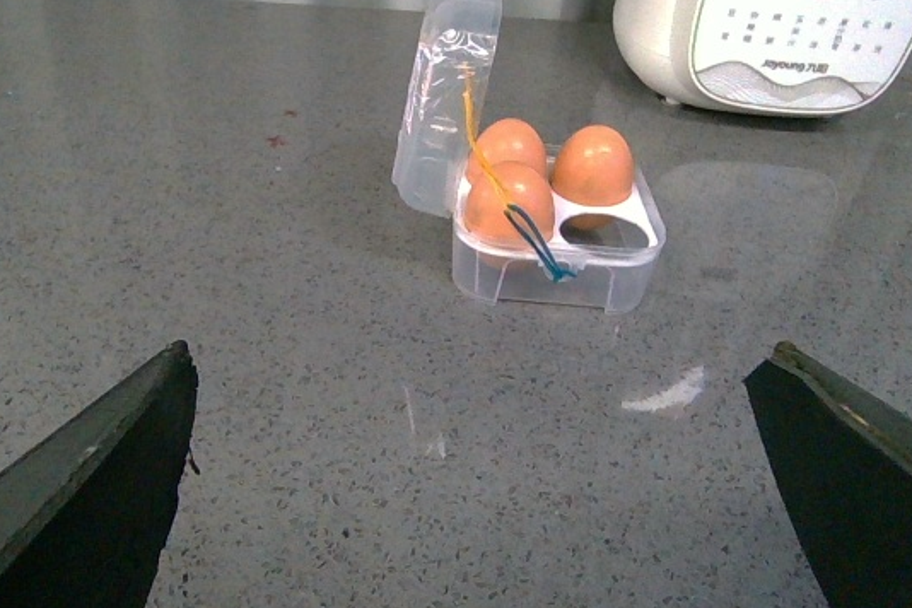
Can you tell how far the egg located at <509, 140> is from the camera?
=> roughly 34.1 centimeters
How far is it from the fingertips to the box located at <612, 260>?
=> roughly 21.6 centimeters
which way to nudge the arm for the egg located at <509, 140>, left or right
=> right
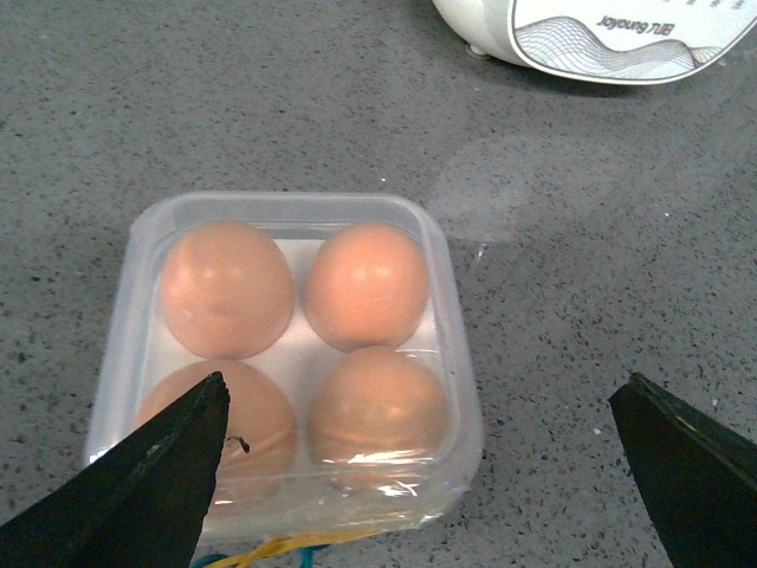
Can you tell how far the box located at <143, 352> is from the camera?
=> roughly 12.7 centimeters
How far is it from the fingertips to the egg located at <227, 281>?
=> roughly 6.2 centimeters
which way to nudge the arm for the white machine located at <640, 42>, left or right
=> right
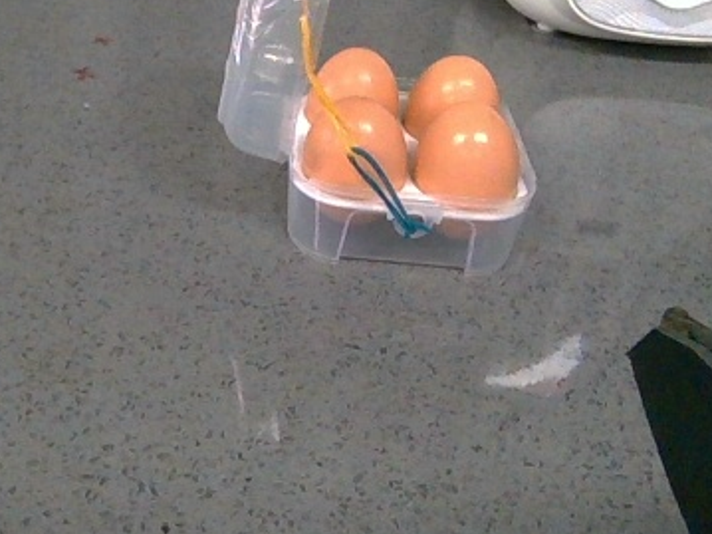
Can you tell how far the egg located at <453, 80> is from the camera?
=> roughly 34.1 centimeters
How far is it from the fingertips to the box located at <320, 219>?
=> roughly 21.3 centimeters
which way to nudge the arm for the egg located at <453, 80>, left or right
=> right
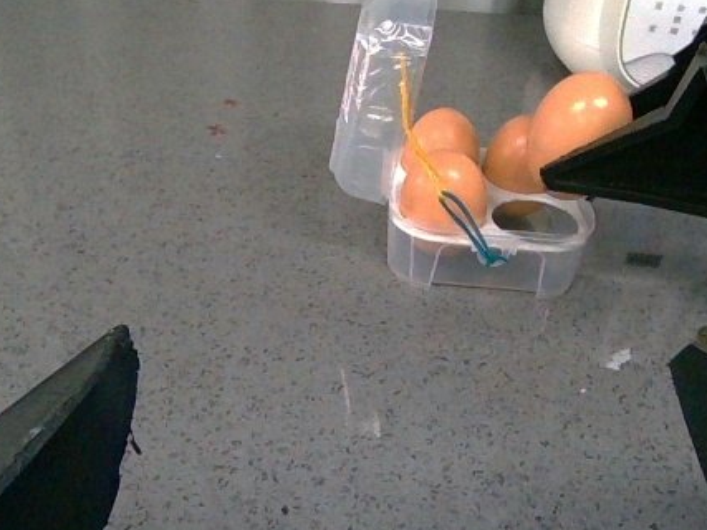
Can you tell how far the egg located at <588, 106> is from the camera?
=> roughly 28.1 centimeters
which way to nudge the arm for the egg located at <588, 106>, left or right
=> right
